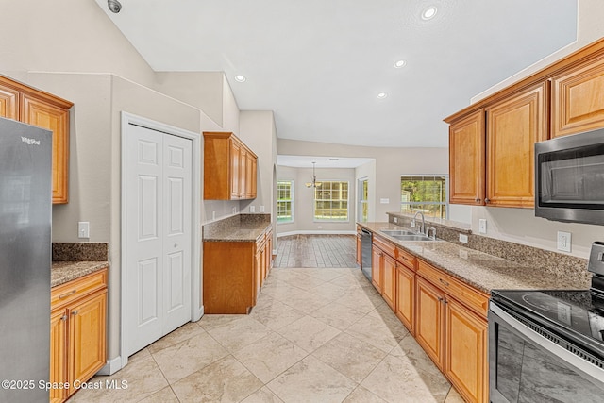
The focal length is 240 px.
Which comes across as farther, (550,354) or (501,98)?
(501,98)

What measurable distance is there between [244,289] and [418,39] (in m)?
3.79

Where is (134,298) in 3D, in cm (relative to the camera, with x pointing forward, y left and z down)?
(217, 149, 87)

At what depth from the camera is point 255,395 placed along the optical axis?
5.75 feet

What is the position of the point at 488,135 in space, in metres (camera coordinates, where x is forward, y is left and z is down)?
(1.91, -1.47, -0.52)

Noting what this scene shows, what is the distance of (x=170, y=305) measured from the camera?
252 centimetres

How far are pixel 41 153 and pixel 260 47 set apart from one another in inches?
109

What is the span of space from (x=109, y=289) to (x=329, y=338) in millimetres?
2044

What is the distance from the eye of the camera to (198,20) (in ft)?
9.05

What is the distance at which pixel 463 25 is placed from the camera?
289 centimetres

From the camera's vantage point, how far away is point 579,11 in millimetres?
1566

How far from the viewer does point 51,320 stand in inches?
59.9

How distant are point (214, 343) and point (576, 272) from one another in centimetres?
287

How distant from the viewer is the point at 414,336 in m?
2.36

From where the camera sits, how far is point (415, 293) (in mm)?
2324

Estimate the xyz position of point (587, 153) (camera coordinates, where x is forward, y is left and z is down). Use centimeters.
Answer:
(118, -138, -23)

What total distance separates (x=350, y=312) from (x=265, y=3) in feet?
11.9

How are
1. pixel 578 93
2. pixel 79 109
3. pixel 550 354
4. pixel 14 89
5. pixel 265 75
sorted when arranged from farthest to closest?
1. pixel 265 75
2. pixel 79 109
3. pixel 14 89
4. pixel 578 93
5. pixel 550 354

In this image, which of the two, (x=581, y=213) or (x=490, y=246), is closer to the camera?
(x=581, y=213)

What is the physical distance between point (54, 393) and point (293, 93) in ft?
14.7

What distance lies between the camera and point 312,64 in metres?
3.56

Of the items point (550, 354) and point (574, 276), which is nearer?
point (550, 354)

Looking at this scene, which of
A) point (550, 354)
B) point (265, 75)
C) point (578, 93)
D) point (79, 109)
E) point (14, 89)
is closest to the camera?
point (550, 354)
